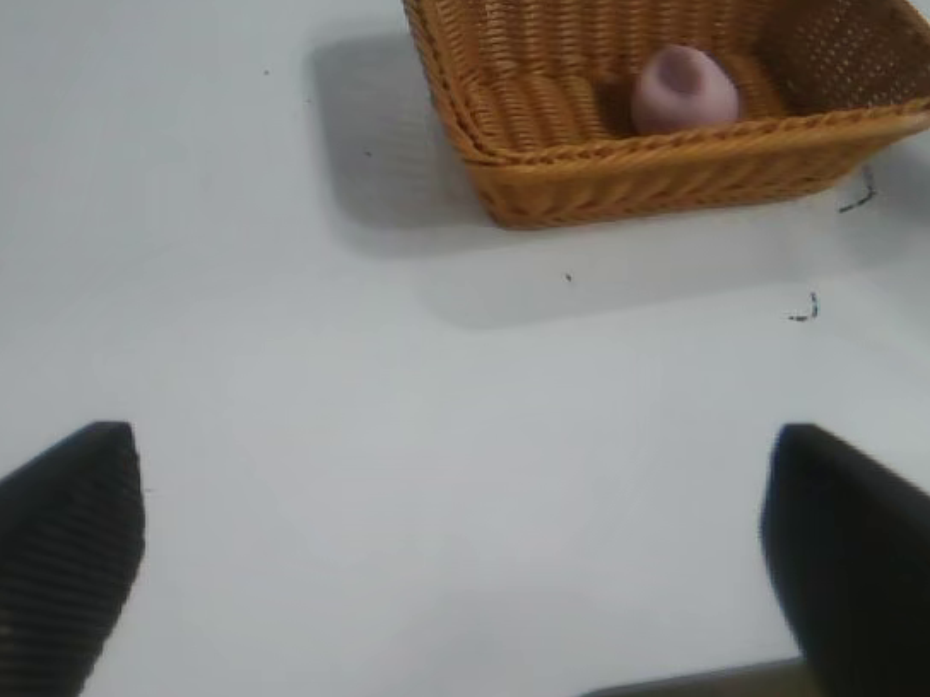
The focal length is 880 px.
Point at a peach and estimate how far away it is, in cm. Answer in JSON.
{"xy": [684, 86], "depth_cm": 47.6}
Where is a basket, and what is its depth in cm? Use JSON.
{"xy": [674, 161], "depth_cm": 40.5}
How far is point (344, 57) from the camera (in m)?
0.56
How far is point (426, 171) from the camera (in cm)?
49.5
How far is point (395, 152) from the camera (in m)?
0.50
